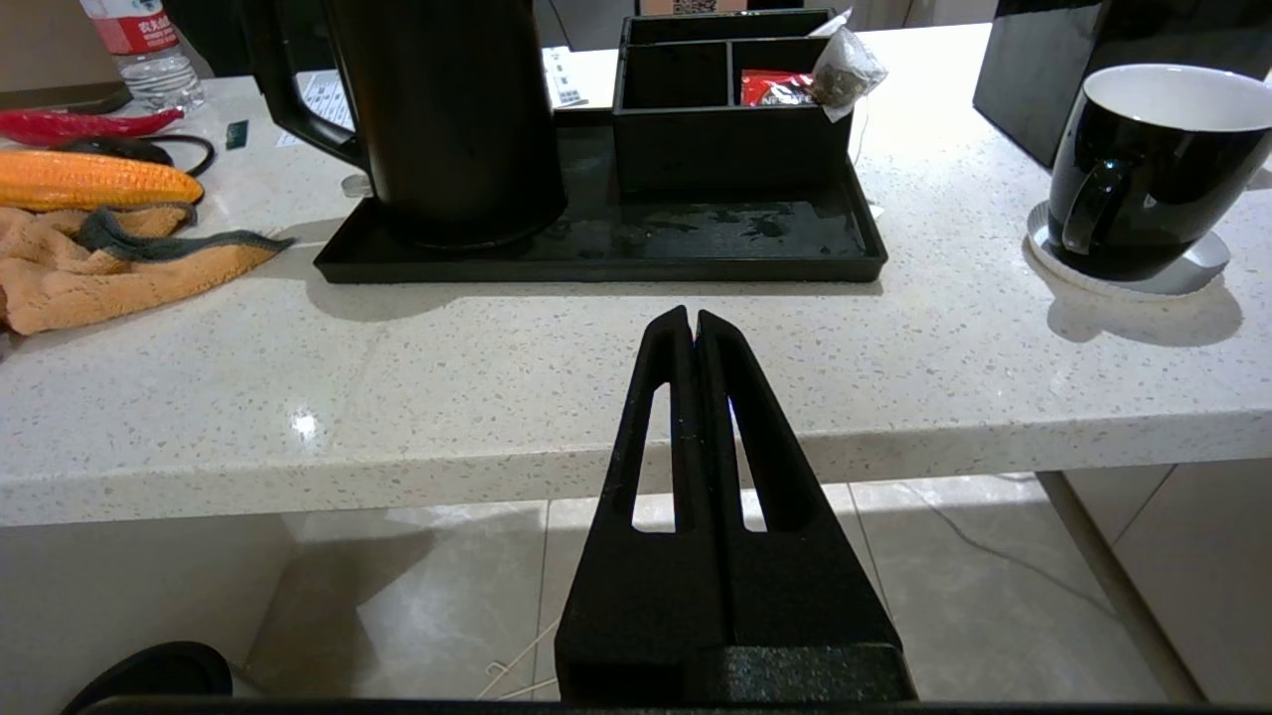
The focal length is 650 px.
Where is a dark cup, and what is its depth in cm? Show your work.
Pixel: (1143, 169)
Edge pixels: (1160, 65), (1160, 247)
Span in the image = 247 − 65 = 182 px
Actual span ≈ 10.8 cm
Distance = focal length × actual span / span in the image = 650 × 10.8 / 182 = 38.6 cm
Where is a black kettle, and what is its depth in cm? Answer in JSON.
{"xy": [447, 110], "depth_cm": 43.8}
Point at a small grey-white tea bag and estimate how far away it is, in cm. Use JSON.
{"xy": [845, 68], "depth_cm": 46.6}
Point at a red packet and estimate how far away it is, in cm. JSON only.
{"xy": [780, 87], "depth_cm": 54.8}
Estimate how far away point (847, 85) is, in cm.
46.9
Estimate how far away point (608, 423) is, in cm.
35.6
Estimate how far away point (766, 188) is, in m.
0.535
